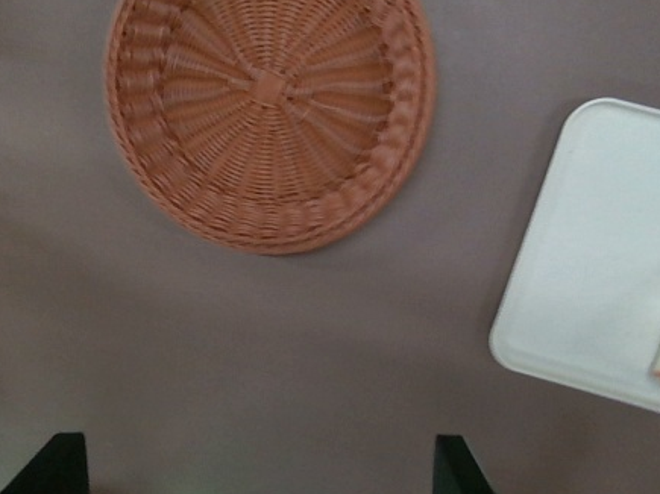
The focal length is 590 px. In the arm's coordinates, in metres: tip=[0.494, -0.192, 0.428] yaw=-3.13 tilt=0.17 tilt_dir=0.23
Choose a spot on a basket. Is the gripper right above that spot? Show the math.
Basket: at (270, 78)
Going straight down, the gripper lands at: (365, 221)
Error right in the image ~ -0.087 m
Error up in the image ~ 0.135 m
Image right, in the arm's axes = (cos(yaw), sin(yaw)) = (cos(-3.13), sin(-3.13)) = (-1.000, -0.012)
Image up, in the arm's axes = (-sin(yaw), cos(yaw)) = (0.012, -1.000)
Move = error right * image right + error up * image up = -0.087 * (-1.000, -0.012) + 0.135 * (0.012, -1.000) = (0.089, -0.134) m
Goal = tip + move = (0.494, -0.192) + (0.089, -0.134) = (0.583, -0.326) m
Length of the move = sqrt(0.089**2 + (-0.134)**2) = 0.161 m
Lined up (within 0.02 m)? 0.161 >= 0.02, so no
